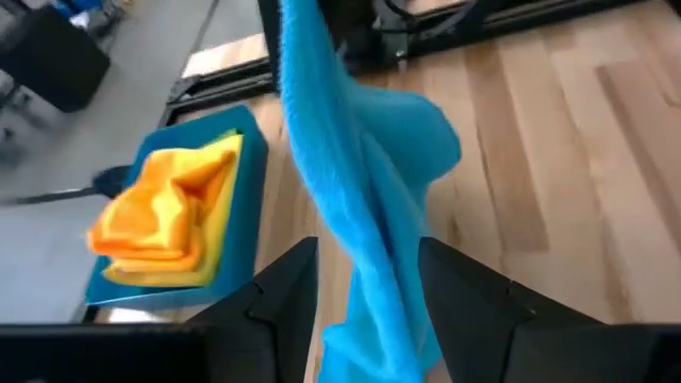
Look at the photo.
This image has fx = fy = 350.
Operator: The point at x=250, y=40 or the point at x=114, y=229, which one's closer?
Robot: The point at x=114, y=229.
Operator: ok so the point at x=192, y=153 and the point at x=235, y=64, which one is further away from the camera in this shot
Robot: The point at x=235, y=64.
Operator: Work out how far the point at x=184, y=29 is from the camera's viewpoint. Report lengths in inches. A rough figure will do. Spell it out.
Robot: One hundred ten inches.
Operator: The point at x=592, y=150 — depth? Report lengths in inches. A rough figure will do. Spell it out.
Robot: Thirteen inches.
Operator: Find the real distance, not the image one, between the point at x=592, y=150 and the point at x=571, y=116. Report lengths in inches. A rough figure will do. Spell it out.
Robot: Two inches.
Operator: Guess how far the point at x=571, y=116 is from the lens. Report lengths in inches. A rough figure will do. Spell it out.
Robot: Fourteen inches.
